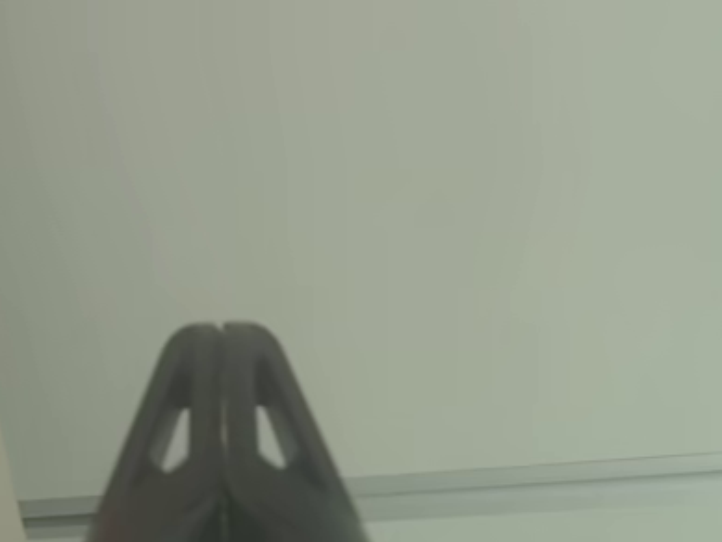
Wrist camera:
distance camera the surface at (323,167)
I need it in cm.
58.9cm.

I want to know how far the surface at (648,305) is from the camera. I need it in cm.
66.0cm.

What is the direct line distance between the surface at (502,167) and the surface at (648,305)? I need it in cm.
15.1cm.

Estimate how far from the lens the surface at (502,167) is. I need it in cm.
59.9cm.

